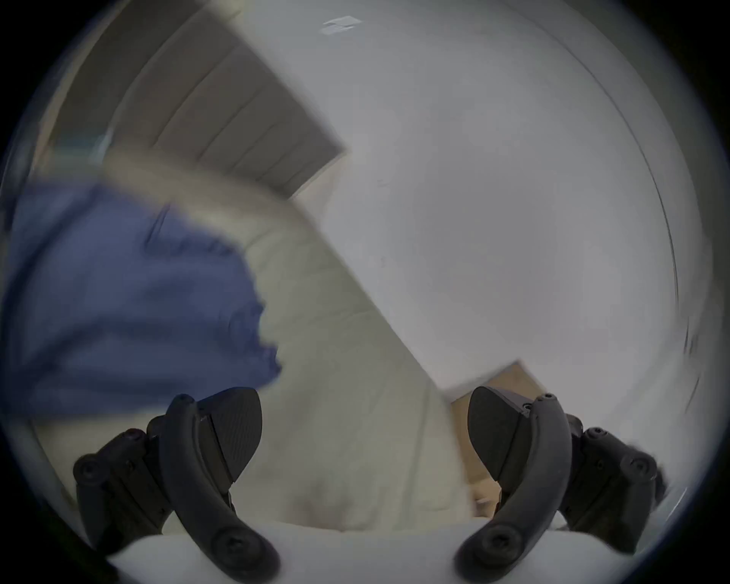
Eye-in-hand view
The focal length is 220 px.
Operator: Looking at this photo, what's the depth of the point at (x=409, y=137) (cm)?
Robot: 89.3
Operator: In this picture, how far from the camera is the point at (x=300, y=355) (cm)?
Robot: 42.1
Operator: Is the gap between the camera and the point at (x=370, y=438) smaller than 20 cm? True or false?
Robot: false
Operator: Which object lies further away from the lens, the point at (x=265, y=270) or the point at (x=414, y=274)?
Robot: point at (x=414, y=274)
Operator: Compute the depth of the point at (x=406, y=438) in camera coordinates. Give it in cm.
Robot: 49.4
Operator: What depth would a depth sensor at the camera report for the point at (x=476, y=254) (cm)?
Robot: 95.9
